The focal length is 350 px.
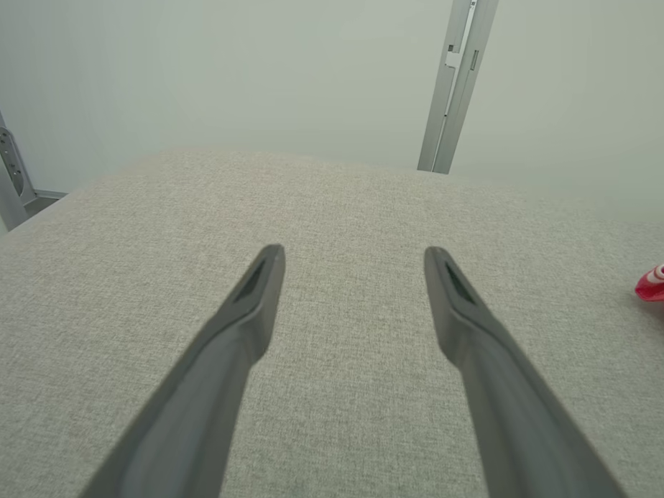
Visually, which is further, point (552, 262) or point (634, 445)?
point (552, 262)

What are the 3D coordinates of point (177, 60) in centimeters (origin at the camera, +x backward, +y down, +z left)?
(-69.7, -38.4, 31.3)

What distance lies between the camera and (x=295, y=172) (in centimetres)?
42.1

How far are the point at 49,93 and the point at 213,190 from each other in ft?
2.31

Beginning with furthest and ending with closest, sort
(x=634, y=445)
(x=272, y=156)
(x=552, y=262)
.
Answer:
(x=272, y=156), (x=552, y=262), (x=634, y=445)

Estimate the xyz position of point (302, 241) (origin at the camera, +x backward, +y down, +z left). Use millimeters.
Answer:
(-300, -7, 24)

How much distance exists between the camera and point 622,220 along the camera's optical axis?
15.02 inches

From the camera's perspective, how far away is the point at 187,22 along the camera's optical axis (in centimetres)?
65.3

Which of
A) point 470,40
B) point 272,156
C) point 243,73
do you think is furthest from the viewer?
point 243,73

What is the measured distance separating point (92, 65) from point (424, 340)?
0.87m

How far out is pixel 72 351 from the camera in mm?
208

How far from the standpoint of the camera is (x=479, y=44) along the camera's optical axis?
61.3cm

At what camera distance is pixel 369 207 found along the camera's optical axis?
356 millimetres

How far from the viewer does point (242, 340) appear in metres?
0.08

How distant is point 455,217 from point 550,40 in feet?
1.62

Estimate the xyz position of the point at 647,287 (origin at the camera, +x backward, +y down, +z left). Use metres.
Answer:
(-0.252, 0.030, -0.240)

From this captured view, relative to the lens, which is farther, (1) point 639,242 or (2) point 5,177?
(2) point 5,177

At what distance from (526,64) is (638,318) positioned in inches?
21.95

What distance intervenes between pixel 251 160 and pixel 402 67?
390mm

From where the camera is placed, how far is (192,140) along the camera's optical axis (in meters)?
0.79

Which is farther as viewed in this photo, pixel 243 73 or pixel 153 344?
pixel 243 73

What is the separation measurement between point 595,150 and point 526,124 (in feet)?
0.52

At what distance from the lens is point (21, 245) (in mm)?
293
